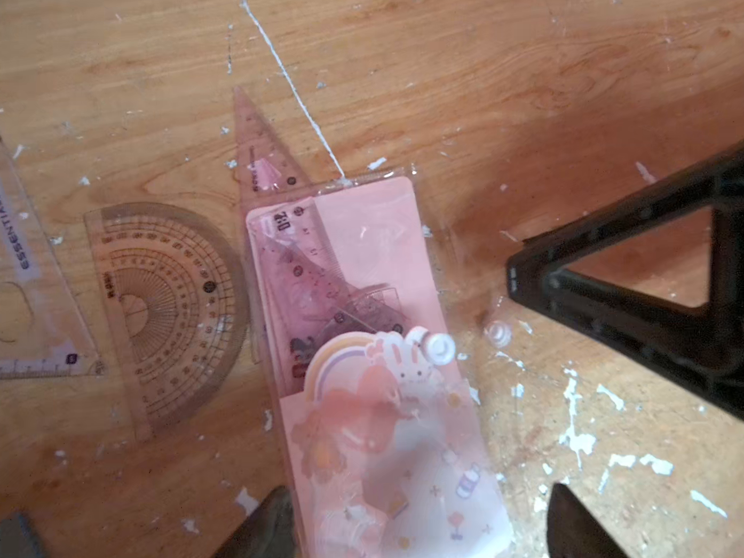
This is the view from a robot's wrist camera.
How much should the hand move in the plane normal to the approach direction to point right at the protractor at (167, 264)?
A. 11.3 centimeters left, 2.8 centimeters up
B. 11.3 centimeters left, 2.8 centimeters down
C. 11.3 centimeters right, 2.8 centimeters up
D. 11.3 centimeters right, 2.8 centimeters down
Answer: A.
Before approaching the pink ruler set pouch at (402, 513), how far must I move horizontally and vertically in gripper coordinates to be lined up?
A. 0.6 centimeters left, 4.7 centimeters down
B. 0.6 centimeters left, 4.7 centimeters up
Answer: A.
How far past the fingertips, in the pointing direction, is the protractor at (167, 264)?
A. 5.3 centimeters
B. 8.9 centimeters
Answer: B.
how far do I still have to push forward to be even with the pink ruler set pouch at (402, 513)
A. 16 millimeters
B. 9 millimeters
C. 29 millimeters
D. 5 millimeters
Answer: C.
